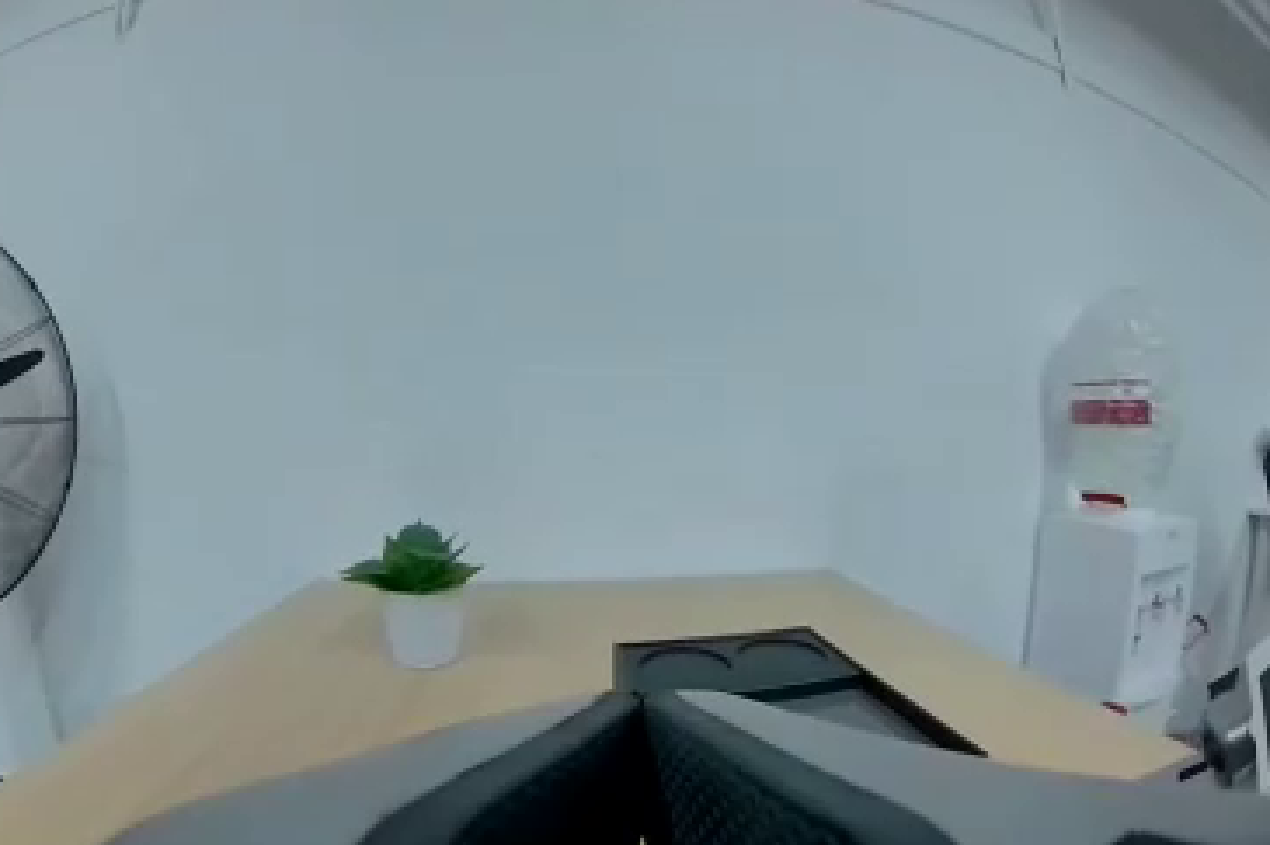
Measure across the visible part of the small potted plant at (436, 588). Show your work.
True size: about 11.6 cm
Endpoints: (384, 620), (474, 567)
Size in pixels = sqrt((474 - 384)^2 + (620 - 567)^2) = 104 px
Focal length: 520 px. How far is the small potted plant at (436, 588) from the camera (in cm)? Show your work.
Distance = focal length * true size / size in pixels = 520 * 11.6 / 104 = 58.0 cm
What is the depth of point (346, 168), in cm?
86.7
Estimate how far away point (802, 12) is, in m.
0.99
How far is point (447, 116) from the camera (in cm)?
89.1
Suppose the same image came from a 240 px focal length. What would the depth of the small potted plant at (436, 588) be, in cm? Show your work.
Distance = focal length * true size / size in pixels = 240 * 11.6 / 104 = 26.8 cm
